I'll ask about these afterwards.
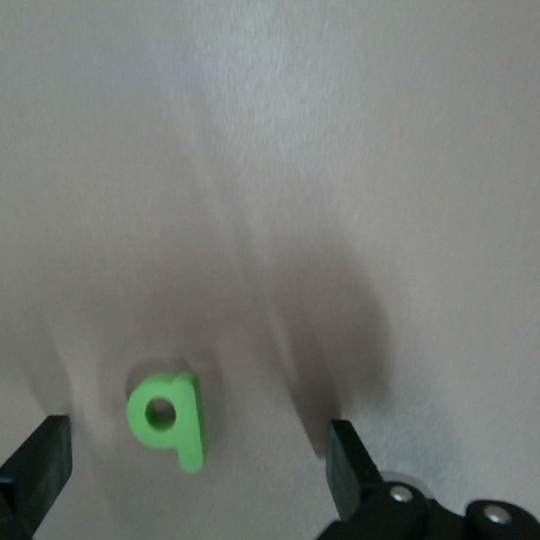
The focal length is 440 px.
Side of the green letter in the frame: left.
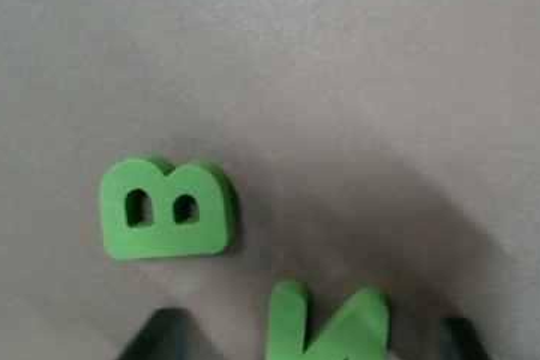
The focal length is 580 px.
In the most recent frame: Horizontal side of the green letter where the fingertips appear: left
